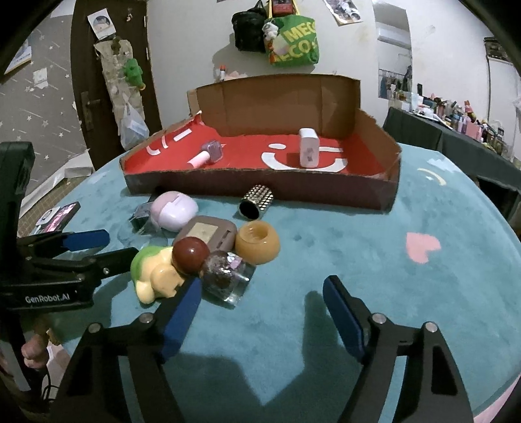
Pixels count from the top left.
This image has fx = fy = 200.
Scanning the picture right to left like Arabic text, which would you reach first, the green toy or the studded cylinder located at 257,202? the studded cylinder
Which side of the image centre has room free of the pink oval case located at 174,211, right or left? right
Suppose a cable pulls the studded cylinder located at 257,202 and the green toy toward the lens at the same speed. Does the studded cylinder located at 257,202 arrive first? no
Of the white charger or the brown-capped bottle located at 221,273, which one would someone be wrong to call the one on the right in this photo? the brown-capped bottle
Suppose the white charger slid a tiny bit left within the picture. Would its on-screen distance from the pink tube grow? no
